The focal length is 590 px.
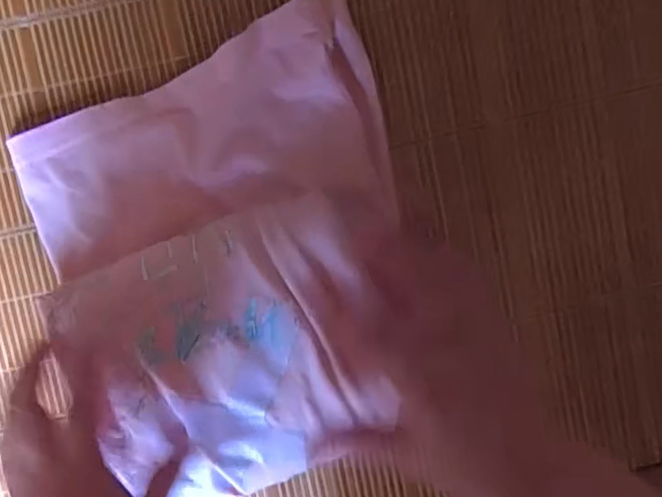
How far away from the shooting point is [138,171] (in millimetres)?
368

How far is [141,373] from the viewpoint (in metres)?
0.338

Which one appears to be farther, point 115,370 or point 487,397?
point 115,370

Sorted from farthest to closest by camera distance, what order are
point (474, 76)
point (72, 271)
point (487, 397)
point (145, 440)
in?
point (474, 76)
point (72, 271)
point (145, 440)
point (487, 397)

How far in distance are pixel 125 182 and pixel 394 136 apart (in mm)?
178

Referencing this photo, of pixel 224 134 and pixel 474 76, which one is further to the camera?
pixel 474 76

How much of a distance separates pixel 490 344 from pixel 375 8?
0.235 metres

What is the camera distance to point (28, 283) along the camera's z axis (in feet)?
1.229

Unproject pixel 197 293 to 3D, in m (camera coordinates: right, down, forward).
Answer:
(-0.081, 0.027, 0.343)

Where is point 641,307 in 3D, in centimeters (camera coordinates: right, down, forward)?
(20.6, 4.1, 44.1)

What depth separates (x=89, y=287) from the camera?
1.124 ft

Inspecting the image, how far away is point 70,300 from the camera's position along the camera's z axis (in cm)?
34.2

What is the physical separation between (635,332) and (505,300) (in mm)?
94

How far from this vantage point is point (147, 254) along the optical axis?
1.139 ft

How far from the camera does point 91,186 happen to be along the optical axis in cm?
36.5

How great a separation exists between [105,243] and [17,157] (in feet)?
0.256

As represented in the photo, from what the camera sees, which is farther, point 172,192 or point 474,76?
point 474,76

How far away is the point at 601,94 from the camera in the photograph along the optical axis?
42.9 cm

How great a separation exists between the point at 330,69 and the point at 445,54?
0.276 feet

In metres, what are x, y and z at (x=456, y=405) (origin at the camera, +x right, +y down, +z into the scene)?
(0.058, 0.075, 0.291)

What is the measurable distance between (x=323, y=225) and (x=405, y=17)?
15.6cm

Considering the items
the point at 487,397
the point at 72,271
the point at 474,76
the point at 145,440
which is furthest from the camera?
the point at 474,76

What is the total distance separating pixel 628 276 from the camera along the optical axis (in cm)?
43.8
